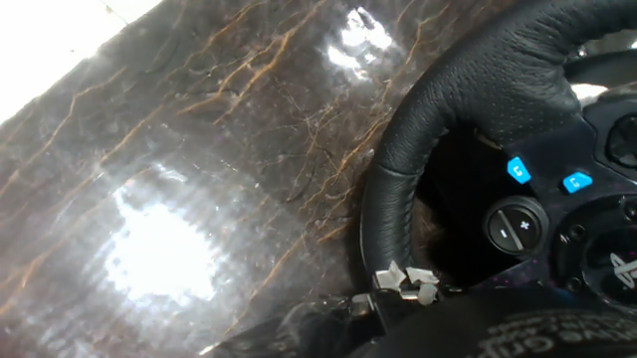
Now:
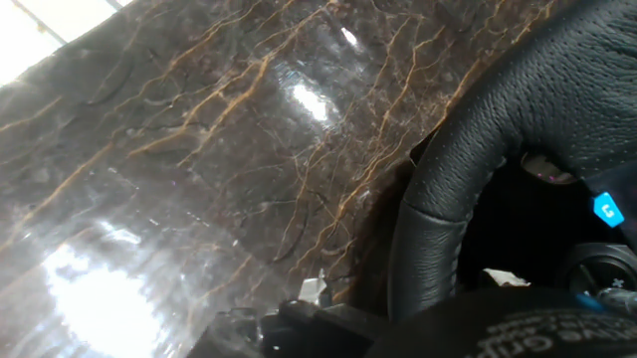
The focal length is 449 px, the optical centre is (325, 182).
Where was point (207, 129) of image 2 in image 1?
[237, 95]
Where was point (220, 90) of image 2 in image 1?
[248, 63]
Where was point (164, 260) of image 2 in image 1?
[204, 195]
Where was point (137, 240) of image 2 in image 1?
[184, 179]
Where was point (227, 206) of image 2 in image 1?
[251, 157]
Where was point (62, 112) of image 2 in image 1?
[127, 79]
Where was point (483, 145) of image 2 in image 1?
[426, 119]
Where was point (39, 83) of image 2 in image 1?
[109, 55]
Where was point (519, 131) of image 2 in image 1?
[452, 110]
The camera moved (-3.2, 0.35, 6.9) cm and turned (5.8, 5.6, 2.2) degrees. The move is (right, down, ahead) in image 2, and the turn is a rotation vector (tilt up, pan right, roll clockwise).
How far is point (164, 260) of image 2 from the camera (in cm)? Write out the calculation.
In image 1: (204, 195)
Lens distortion: small
Corrected for the turn = (204, 195) rotated by (-5.8, -5.6, -2.2) degrees = (156, 248)
Shift in y = 248 - 260 = -12 px
Pixels from centre = 248 - 182 = 66 px
Depth = (focal length * move down - pixels from centre * move ahead) / shift = (449 * 0.35 - 66 * 6.9) / (-12) = (157.15 - 455.4) / (-12) = -298.25 / (-12) = 24.9 cm
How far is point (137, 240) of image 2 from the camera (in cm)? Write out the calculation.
In image 1: (184, 179)
Lens distortion: small
Corrected for the turn = (184, 179) rotated by (-5.8, -5.6, -2.2) degrees = (134, 232)
Shift in y = 232 - 240 = -8 px, too small to triangulate
Depth by eye ~ 25.6 cm
